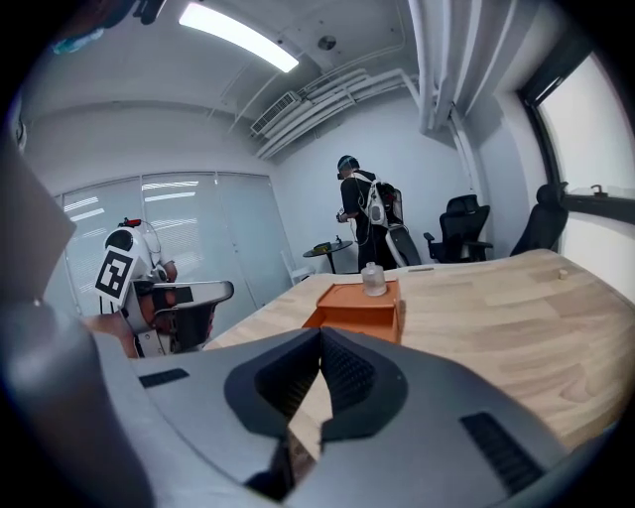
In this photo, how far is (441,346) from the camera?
240 millimetres

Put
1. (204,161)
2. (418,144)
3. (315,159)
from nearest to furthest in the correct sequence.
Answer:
(418,144), (204,161), (315,159)

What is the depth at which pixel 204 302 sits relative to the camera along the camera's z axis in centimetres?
15.7

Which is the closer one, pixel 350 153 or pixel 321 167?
pixel 350 153

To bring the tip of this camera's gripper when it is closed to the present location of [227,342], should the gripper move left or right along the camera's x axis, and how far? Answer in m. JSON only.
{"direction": "left", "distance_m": 0.341}

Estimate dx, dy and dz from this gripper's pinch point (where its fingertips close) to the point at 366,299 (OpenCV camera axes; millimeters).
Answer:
(145, 83, 314)

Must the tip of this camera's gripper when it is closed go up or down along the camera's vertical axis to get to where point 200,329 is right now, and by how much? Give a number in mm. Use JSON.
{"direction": "down", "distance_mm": 57}

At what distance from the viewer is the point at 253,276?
2.259 metres

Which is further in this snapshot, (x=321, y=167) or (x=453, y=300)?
(x=321, y=167)

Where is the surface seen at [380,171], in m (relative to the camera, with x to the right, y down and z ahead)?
(0.879, -1.190, 1.931)

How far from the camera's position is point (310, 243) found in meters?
2.812

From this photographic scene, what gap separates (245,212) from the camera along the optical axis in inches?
89.73

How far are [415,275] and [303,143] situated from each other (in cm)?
292.9

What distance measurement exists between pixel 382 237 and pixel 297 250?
2035mm

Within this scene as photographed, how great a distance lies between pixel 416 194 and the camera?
1.766 metres

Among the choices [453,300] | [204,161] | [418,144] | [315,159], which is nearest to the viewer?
[453,300]

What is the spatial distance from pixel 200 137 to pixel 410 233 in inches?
139.54

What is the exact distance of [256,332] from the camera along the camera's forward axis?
1.641 ft

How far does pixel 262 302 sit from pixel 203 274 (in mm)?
1007

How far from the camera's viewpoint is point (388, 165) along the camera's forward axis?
184.7cm

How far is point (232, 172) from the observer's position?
2.090m

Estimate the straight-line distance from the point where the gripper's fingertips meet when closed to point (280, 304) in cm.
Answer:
65.9

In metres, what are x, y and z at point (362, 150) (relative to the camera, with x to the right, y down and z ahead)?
(0.648, -1.560, 1.968)

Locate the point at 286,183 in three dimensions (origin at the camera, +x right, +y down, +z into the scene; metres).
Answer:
(-0.668, -1.388, 2.773)

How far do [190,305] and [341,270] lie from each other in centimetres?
258.9

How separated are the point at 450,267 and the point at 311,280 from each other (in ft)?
2.520
